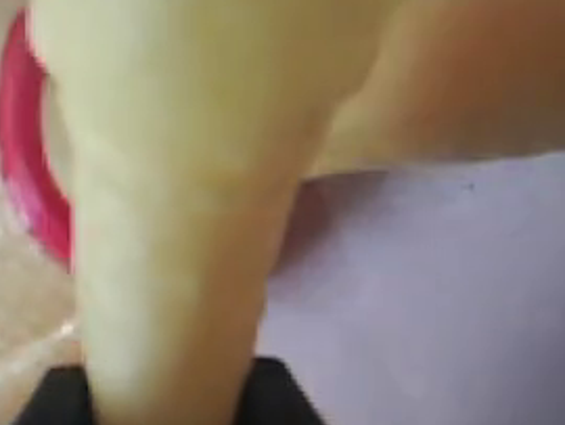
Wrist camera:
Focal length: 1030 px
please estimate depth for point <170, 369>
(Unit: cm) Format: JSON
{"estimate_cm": 9.3}
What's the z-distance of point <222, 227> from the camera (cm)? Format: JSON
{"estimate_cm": 8.3}
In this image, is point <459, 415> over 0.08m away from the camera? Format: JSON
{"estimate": true}
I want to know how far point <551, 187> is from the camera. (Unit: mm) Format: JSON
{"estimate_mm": 164}
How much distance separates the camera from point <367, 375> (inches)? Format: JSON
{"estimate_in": 7.9}
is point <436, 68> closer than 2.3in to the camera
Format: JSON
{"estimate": false}
